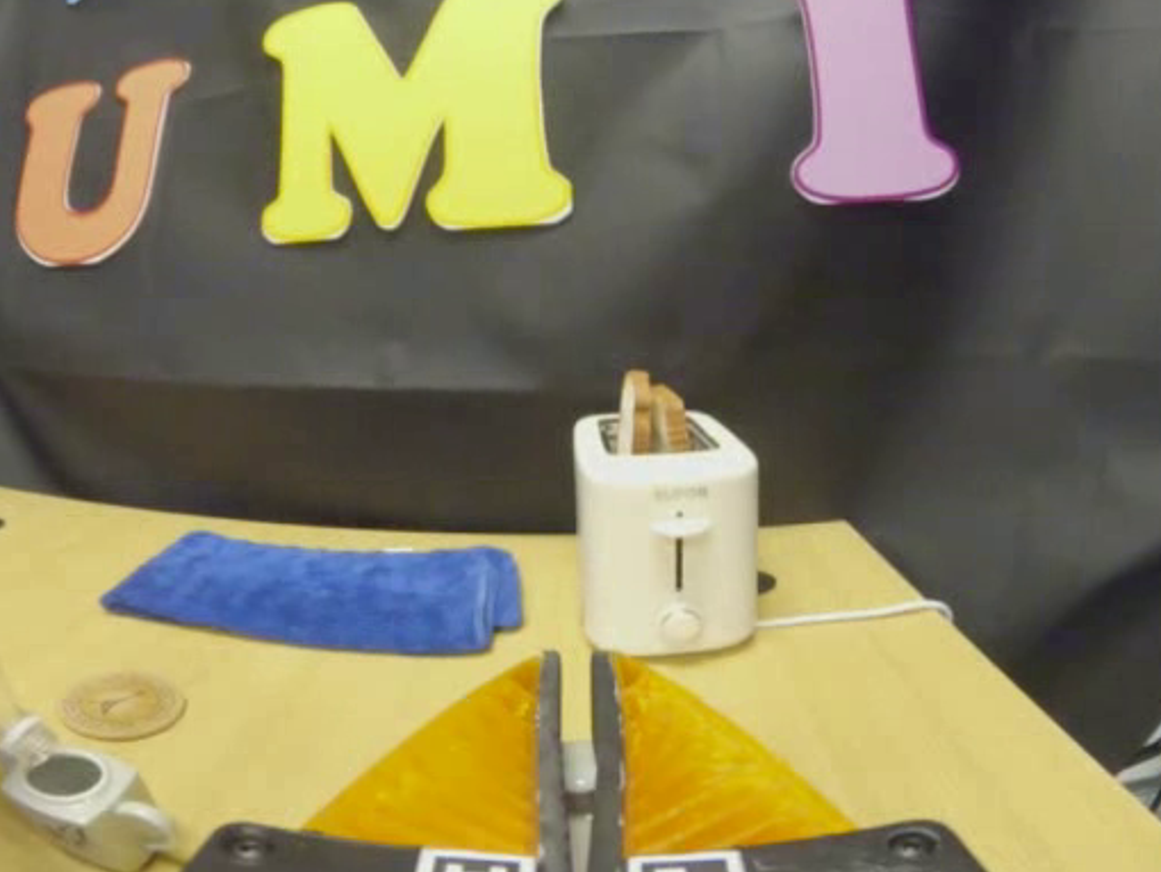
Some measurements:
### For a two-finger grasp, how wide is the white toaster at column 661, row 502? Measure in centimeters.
approximately 11.2 cm

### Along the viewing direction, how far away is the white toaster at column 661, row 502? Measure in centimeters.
approximately 44.4 cm

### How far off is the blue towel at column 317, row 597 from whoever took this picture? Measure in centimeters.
approximately 57.9 cm

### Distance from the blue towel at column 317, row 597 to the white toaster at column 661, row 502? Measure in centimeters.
approximately 31.9 cm

